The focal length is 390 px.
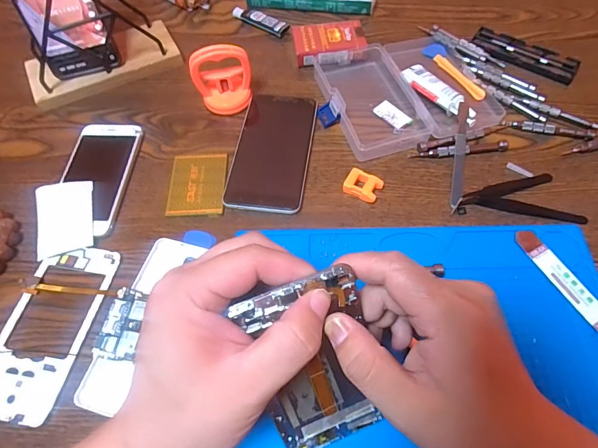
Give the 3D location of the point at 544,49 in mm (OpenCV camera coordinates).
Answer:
(306, -218, 468)

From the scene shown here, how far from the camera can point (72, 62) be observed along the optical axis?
0.456 m

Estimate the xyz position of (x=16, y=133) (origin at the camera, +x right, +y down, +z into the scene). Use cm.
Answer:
(-31.4, -10.0, 44.8)

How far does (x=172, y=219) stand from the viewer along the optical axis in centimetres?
37.9

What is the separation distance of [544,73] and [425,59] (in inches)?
5.68

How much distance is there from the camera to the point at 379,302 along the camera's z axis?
219 millimetres

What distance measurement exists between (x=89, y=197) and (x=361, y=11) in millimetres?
412

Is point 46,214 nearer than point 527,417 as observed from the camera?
No

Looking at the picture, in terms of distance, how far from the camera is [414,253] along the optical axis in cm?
34.7

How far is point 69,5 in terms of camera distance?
0.422 meters

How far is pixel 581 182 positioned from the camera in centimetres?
38.0

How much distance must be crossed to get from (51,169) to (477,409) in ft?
1.440

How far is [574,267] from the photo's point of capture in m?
0.332

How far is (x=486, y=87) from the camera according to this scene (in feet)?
1.445

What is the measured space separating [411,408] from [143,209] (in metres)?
0.308

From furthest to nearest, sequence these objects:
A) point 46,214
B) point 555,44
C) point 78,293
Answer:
point 555,44
point 46,214
point 78,293

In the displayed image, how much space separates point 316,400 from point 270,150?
25.2 centimetres

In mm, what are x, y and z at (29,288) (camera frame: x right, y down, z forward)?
(-232, 56, 347)

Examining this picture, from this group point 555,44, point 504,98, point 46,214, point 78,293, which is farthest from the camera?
point 555,44

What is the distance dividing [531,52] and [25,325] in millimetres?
614

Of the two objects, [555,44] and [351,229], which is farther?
[555,44]

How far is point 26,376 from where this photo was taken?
1.029 feet

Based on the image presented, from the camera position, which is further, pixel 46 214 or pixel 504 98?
pixel 504 98
